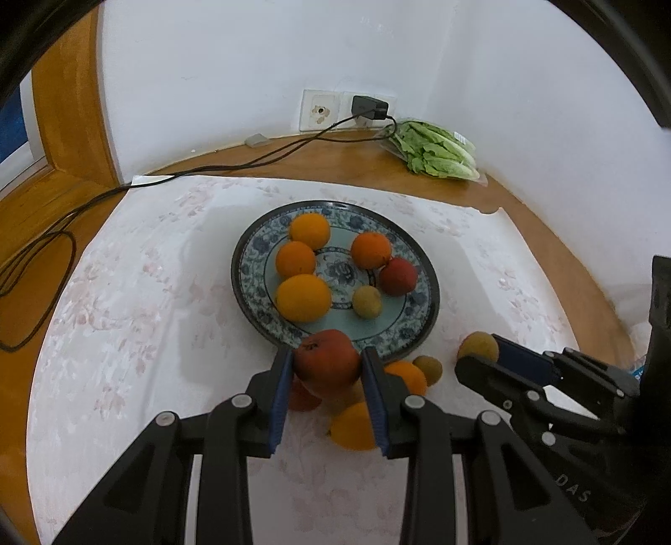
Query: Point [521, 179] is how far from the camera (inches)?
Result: 18 inches
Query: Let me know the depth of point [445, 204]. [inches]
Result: 14 inches
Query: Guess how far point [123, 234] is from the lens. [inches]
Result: 8 inches
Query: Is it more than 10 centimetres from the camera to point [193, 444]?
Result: no
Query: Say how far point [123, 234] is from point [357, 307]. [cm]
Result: 25 centimetres
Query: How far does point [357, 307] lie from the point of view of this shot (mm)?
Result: 188 millimetres
